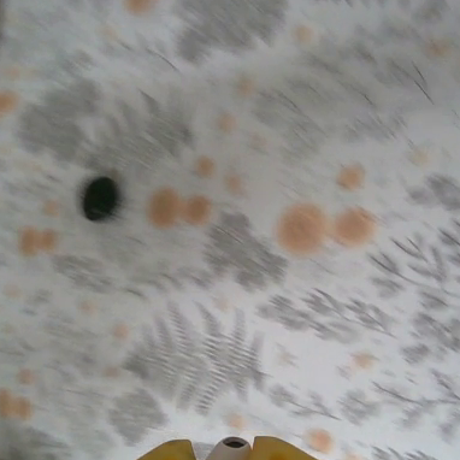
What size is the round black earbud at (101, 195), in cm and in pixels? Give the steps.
Physical size ~ 4.6 cm
Opposite edges: (101, 176), (101, 220)
Size in the image = 220 - 176 = 44 px
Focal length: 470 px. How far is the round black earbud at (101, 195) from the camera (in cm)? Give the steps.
Distance from the camera = focal length * physical size / size in the image = 470 * 4.6 / 44 = 49.1 cm
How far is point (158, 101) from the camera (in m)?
0.469
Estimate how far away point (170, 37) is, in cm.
46.7
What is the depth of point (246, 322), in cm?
39.5
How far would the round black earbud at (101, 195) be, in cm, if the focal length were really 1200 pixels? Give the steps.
Distance from the camera = focal length * physical size / size in the image = 1200 * 4.6 / 44 = 125.5 cm
